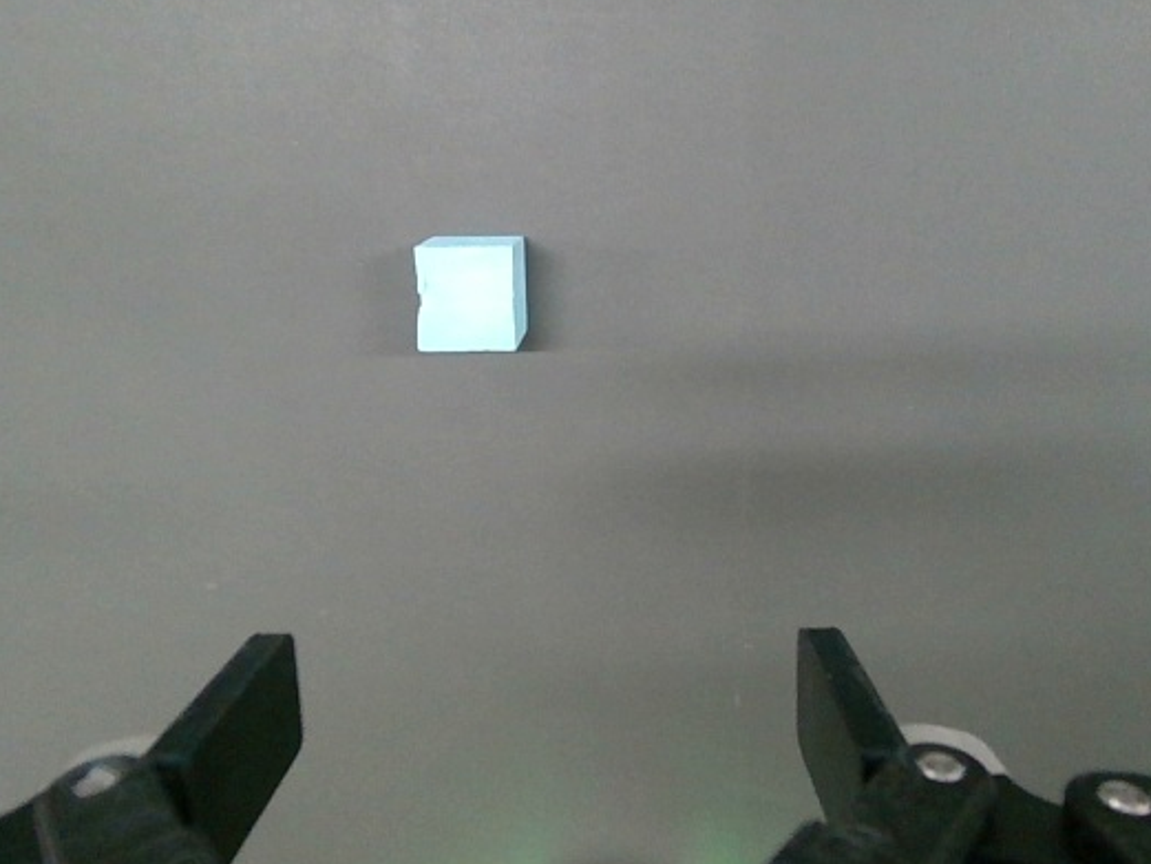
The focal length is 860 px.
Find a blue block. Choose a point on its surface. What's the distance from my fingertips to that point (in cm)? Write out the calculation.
Where the fingertips would meet: pixel (551, 686), depth ≈ 16.4 cm
Blue block: pixel (469, 275), depth ≈ 49.0 cm
Forward = object depth - fingertip depth = 49.0 - 16.4 = 32.6 cm
Right of the fingertips ≈ -6.7 cm
Down from the fingertips ≈ -11.2 cm
Straight-line distance = √(forward² + right² + down²) = √(32.6² + (-6.7)² + (-11.2)²) = 35.1 cm
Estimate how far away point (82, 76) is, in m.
0.523
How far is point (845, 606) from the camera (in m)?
0.605
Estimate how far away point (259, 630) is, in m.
0.613
